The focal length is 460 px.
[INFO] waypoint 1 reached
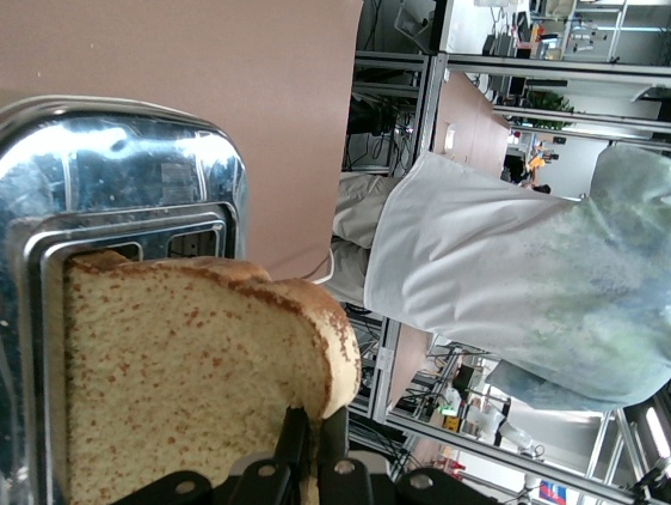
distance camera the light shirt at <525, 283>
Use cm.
105.9 centimeters
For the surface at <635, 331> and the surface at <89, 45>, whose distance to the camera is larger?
the surface at <635, 331>
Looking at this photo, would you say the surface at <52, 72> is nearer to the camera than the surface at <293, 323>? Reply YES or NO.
NO
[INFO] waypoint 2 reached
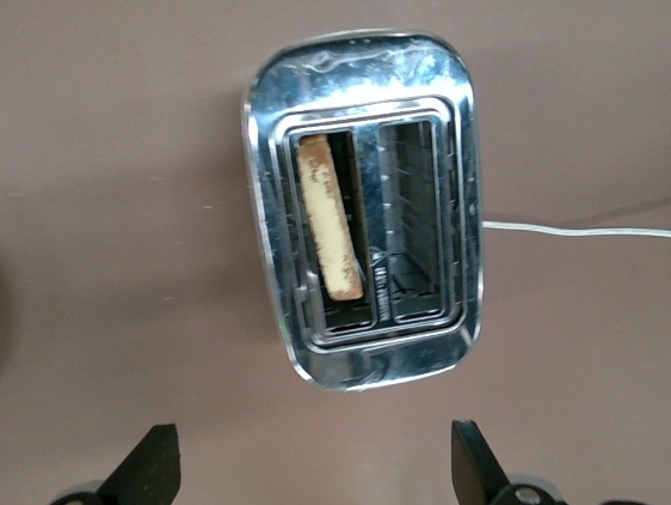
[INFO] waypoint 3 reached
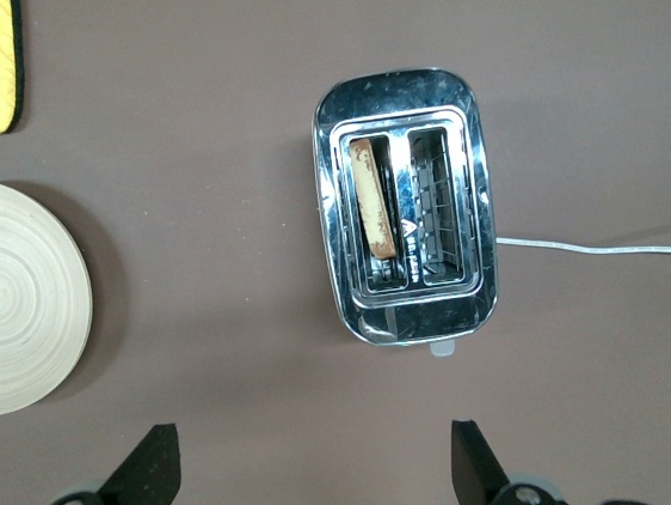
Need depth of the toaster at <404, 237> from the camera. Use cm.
41.6 centimeters
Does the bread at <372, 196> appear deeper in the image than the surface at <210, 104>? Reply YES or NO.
NO
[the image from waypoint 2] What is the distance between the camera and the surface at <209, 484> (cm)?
57.1 centimeters
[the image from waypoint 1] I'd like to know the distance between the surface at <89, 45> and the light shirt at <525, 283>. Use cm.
97.0 centimeters
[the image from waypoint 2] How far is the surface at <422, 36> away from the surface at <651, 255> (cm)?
44.0 centimeters
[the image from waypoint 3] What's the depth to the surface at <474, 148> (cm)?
41.3 centimeters
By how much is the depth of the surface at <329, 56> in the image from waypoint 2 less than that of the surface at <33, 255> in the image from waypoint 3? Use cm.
31.5 centimeters
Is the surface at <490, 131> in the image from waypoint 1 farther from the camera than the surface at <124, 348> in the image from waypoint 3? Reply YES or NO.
YES
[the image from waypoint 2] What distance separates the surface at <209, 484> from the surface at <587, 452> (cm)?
51.1 centimeters
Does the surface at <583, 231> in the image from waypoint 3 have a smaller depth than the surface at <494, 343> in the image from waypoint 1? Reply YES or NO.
YES
